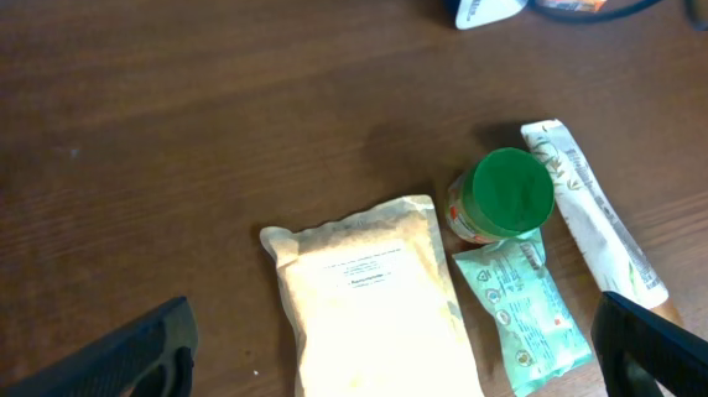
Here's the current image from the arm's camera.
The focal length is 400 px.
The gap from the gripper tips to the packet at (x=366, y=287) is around 238 mm.
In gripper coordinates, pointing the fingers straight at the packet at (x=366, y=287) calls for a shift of 24 mm left and 152 mm down.
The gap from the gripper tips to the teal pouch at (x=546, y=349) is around 278 mm.
